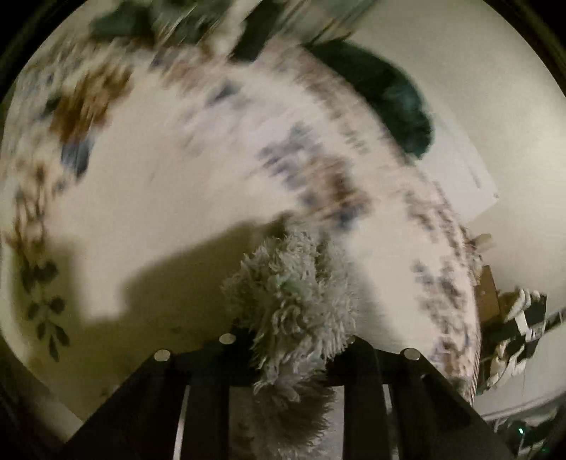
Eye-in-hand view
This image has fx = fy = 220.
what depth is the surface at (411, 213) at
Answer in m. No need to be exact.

That's 0.42m.

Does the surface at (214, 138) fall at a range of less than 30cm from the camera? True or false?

true

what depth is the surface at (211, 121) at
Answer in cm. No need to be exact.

20cm from the camera.

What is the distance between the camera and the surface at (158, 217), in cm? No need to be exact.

Around 14cm.

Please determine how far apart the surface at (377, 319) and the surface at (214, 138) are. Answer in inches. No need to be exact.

About 10in, straight-line.

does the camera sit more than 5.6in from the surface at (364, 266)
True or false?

true

